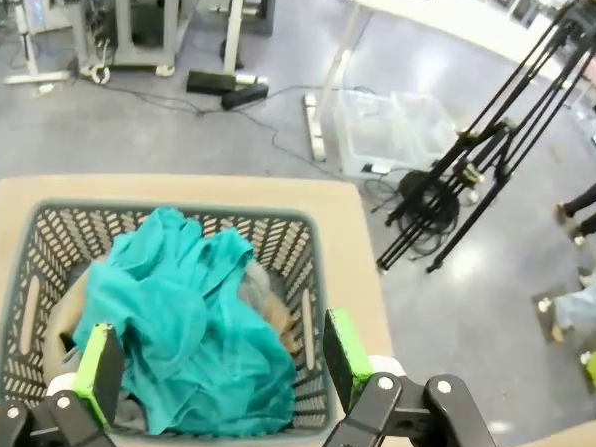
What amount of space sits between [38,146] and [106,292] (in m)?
1.81

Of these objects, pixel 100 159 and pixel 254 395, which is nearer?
pixel 254 395

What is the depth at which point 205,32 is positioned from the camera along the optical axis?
2.25m

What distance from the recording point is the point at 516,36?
56.04 inches

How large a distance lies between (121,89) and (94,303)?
1.99 m

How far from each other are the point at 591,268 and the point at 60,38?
4.03 m

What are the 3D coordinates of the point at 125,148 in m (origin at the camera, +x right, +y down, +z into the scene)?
(-0.813, -0.359, 1.562)

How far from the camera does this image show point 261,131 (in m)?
1.81

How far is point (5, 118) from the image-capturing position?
1.50 m

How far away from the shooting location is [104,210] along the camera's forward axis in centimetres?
33.0

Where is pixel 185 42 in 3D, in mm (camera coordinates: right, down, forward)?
(-742, -1207, 2131)

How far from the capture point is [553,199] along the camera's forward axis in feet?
7.10

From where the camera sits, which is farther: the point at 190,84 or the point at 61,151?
the point at 190,84

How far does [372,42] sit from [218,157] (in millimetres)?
1881

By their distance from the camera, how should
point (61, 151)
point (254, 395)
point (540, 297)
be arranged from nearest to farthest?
point (254, 395)
point (61, 151)
point (540, 297)

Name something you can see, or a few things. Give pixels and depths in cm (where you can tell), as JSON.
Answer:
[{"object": "clear bin", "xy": [390, 127]}, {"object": "teal tee", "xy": [184, 326], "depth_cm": 20.4}]

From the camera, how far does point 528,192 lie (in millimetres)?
2119

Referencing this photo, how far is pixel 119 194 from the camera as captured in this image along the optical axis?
473 mm
